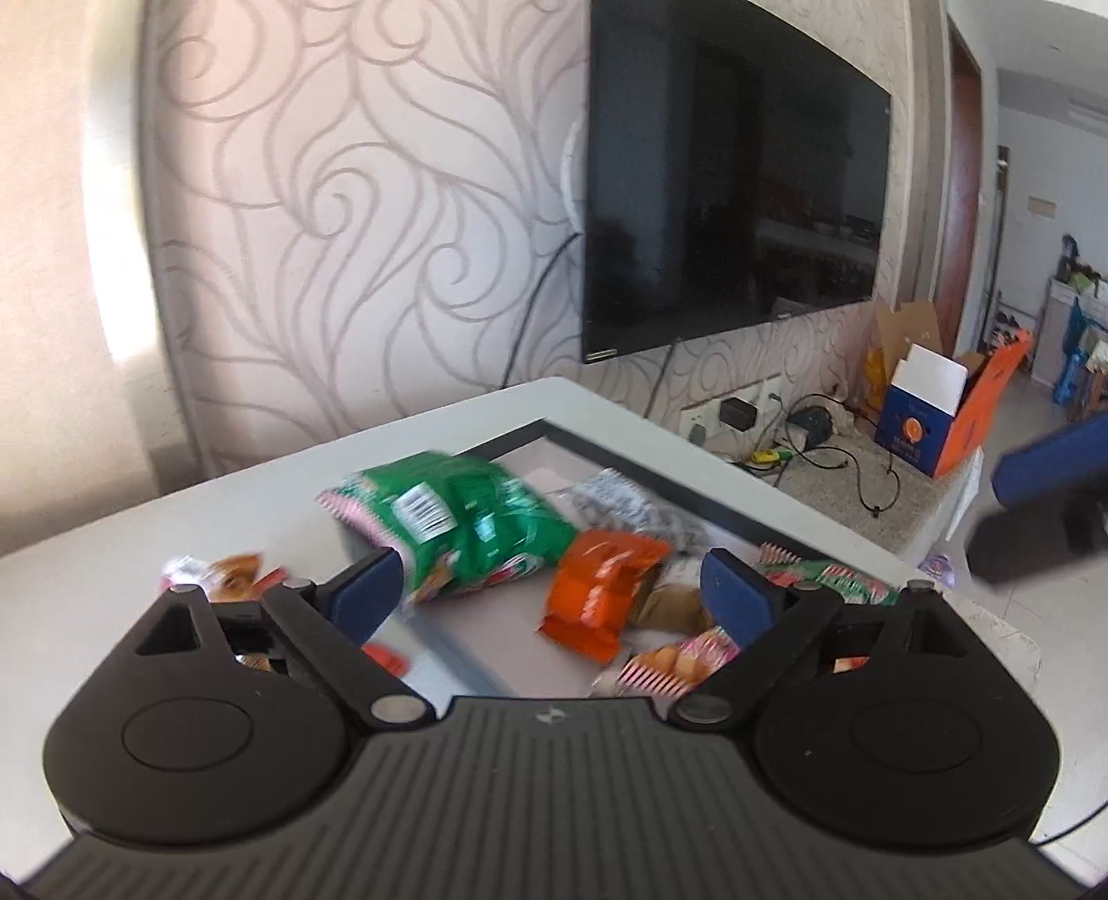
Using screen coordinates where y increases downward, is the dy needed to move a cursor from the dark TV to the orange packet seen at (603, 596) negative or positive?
positive
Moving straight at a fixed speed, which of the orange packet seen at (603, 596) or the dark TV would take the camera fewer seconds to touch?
the orange packet
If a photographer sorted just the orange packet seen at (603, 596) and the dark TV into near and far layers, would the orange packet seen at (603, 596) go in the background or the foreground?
the foreground
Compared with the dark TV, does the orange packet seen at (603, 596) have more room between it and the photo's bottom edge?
no
